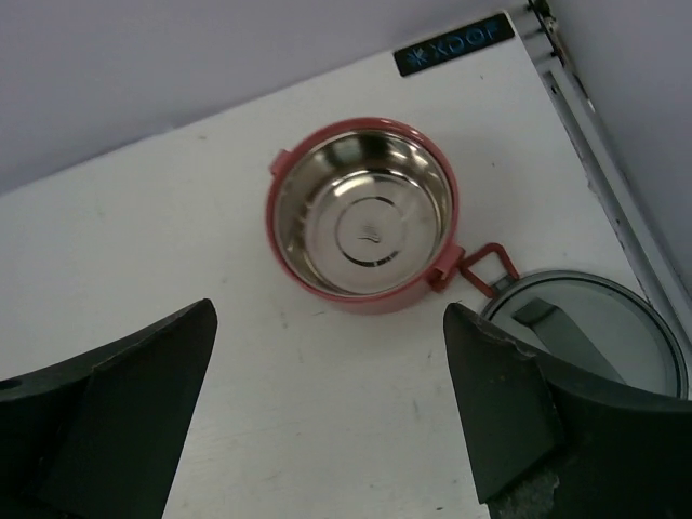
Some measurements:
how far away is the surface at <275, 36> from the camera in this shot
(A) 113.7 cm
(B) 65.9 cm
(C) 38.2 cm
(C) 38.2 cm
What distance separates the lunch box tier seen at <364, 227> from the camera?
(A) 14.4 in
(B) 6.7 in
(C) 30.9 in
(A) 14.4 in
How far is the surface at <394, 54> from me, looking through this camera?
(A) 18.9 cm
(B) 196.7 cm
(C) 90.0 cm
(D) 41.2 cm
(D) 41.2 cm
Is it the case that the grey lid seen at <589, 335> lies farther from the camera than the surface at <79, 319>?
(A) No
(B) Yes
(A) No
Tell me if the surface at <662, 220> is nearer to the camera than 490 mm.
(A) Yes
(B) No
(A) Yes
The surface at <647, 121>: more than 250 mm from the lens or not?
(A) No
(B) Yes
(B) Yes
